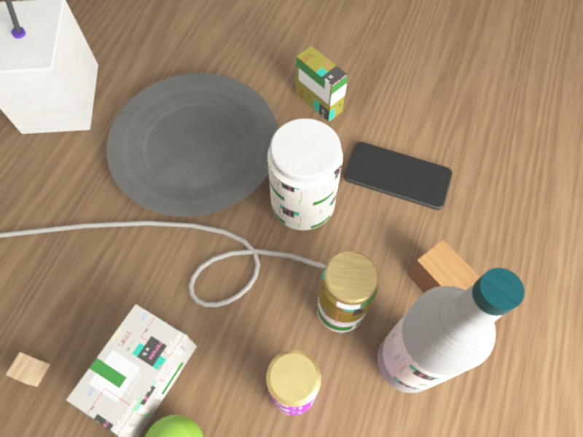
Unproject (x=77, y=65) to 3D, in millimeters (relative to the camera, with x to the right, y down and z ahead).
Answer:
(-315, -225, 721)

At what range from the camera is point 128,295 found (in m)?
0.643

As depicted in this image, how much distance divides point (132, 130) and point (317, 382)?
0.478m

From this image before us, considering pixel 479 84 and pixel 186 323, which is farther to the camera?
pixel 479 84

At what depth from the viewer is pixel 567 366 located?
60.4 centimetres

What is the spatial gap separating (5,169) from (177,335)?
400 mm

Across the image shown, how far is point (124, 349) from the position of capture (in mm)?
544

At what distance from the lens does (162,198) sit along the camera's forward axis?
69.0 centimetres

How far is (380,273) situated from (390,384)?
14.2 centimetres

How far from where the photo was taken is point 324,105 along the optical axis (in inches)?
29.00

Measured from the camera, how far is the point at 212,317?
2.068 ft

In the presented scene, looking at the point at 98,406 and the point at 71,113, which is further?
the point at 71,113

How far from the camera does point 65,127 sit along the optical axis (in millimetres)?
743

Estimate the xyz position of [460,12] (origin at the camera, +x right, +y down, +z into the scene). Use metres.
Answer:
(0.298, -0.362, 0.862)

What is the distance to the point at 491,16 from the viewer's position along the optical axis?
2.815 feet

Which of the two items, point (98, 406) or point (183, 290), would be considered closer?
point (98, 406)

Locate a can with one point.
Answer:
(293, 381)

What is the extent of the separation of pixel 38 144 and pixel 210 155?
0.872 ft
